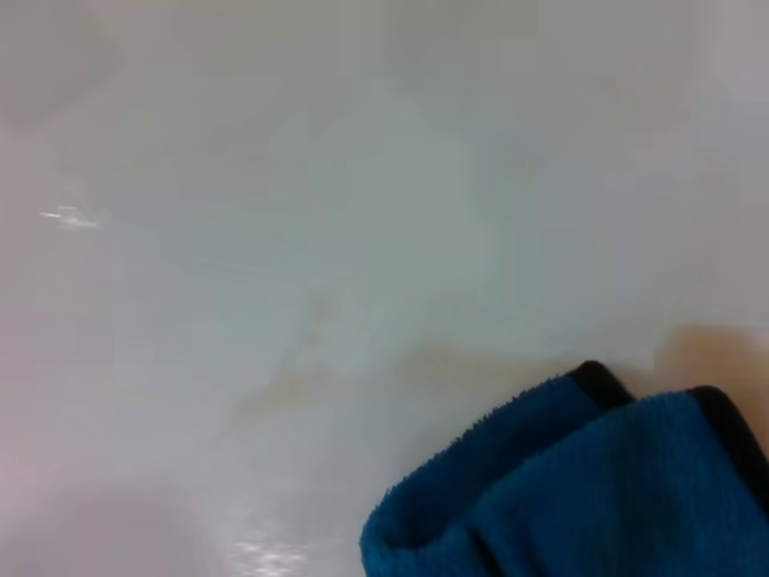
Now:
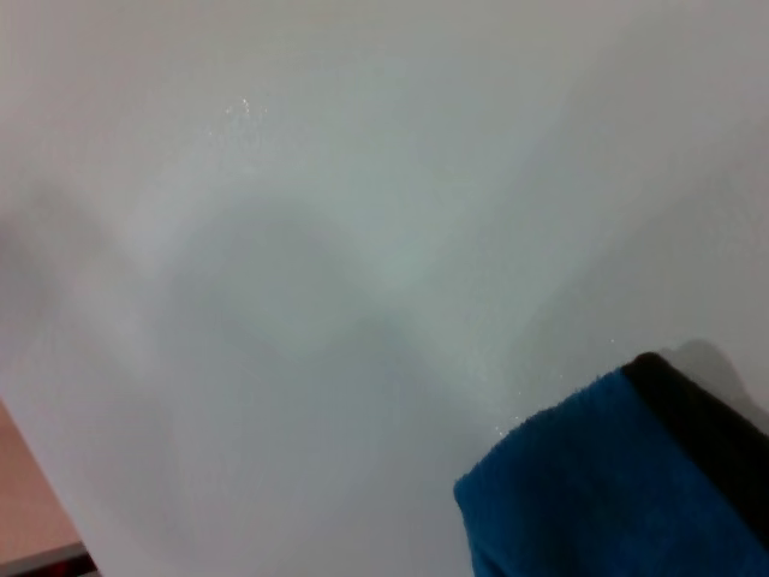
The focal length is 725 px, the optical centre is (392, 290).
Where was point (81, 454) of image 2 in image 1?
out of view
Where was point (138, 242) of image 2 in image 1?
out of view
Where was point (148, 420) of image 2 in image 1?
out of view
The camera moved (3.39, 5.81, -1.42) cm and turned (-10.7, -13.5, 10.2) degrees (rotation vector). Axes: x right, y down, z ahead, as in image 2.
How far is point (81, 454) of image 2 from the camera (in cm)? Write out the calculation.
Match in image 1: out of view, so can't triangulate
Depth by eye ≈ 24.9 cm
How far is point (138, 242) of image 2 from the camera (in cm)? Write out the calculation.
Match in image 1: out of view, so can't triangulate
Depth by eye ≈ 24.6 cm
